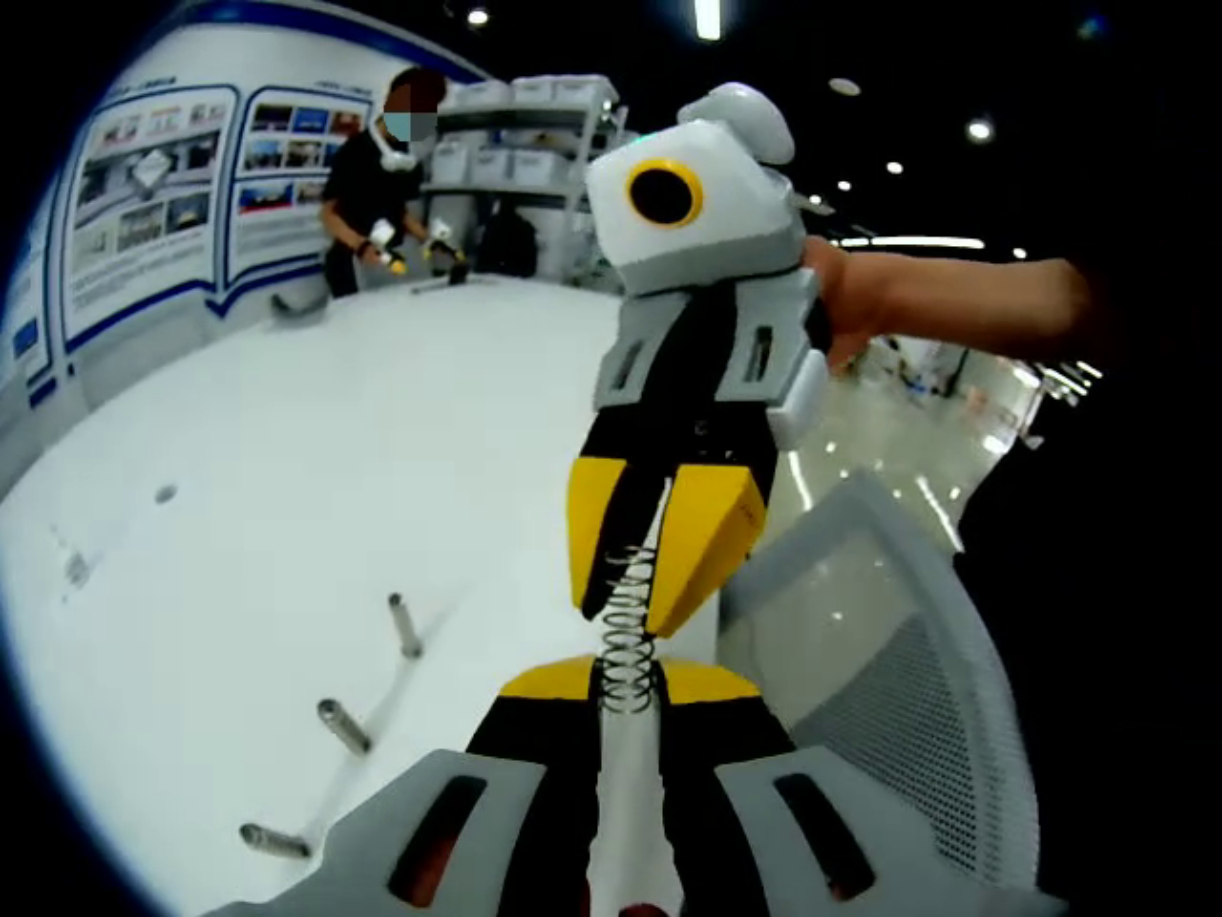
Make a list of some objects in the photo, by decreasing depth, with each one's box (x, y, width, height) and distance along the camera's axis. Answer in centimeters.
1. black backpack: [477, 203, 61, 74]; 206.9 cm
2. white storage bin: [470, 147, 42, 38]; 193.1 cm
3. white storage bin: [512, 149, 59, 40]; 192.7 cm
4. white storage bin: [432, 141, 40, 42]; 188.9 cm
5. small metal cylinder: [388, 592, 34, 67]; 22.2 cm
6. small metal cylinder: [317, 699, 55, 56]; 13.3 cm

